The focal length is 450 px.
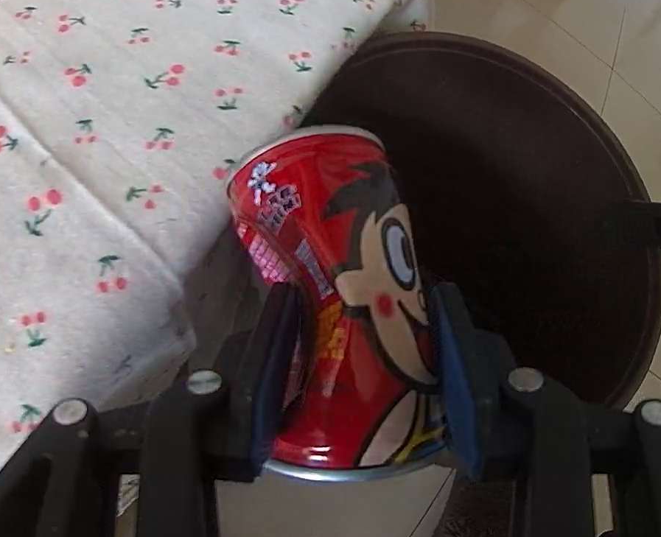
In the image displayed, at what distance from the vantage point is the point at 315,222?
0.362 ft

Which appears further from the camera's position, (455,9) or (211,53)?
(455,9)

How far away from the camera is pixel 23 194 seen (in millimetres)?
139

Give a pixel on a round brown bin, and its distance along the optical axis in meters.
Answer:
(529, 161), 0.323 meters

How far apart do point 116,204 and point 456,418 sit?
12.7 cm

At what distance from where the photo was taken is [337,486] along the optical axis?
1.428 ft

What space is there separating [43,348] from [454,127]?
0.307 meters

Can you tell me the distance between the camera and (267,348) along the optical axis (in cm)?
9.3

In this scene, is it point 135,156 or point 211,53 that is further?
point 211,53

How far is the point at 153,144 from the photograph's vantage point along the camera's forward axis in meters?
0.158

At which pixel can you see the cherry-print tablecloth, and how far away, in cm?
[86, 51], 16.6 cm

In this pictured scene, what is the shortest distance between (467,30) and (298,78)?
0.653 meters

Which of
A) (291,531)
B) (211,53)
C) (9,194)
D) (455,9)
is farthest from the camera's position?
(455,9)

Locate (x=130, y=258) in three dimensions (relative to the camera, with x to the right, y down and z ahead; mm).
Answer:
(-67, -1, 141)

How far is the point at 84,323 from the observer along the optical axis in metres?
0.131

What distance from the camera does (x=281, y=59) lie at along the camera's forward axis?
0.608 ft

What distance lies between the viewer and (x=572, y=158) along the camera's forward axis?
0.294 metres

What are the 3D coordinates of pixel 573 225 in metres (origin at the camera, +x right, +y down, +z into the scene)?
(0.189, -0.027, 0.316)

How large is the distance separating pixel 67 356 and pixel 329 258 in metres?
0.092
